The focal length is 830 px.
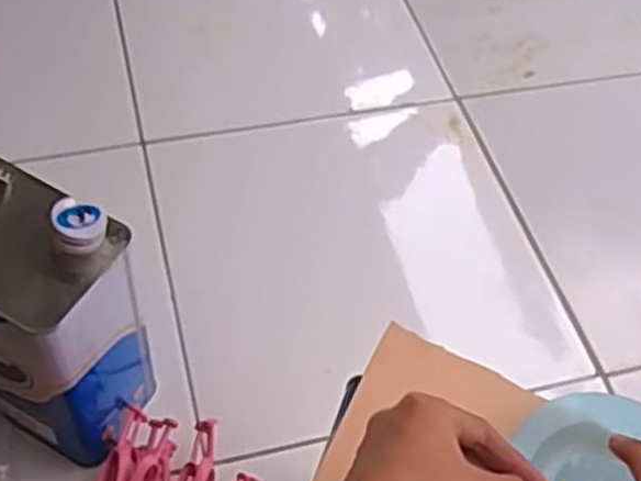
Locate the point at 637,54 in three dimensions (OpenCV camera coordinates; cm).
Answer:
(41.8, -24.6, 109.2)

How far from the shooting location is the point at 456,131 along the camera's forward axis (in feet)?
3.28

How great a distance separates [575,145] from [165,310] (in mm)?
527

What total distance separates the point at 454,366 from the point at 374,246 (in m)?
0.36

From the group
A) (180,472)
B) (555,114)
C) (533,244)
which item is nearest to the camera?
(180,472)

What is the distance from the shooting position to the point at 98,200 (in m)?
0.86

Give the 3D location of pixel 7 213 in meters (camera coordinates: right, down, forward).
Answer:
(-0.232, -0.020, 0.608)

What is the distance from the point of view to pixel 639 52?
3.594 ft

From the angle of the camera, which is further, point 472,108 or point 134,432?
point 472,108

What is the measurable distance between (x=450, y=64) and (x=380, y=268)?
32.8cm

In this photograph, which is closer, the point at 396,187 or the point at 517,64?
the point at 396,187

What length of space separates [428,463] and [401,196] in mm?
599

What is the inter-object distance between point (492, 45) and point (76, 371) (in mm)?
719

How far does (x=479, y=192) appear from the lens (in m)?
0.94

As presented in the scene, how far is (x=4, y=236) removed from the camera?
23.30 inches

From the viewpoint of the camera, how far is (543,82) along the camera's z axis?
1.05 meters

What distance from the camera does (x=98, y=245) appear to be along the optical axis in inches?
22.62

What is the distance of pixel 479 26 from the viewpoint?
109.7 centimetres

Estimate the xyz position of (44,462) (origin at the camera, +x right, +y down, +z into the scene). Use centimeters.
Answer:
(-23.8, 19.1, 71.7)

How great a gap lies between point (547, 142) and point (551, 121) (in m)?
0.03

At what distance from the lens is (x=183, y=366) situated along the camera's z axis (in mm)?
793

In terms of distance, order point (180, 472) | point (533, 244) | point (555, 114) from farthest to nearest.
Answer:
point (555, 114), point (533, 244), point (180, 472)

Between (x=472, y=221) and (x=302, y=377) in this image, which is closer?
(x=302, y=377)
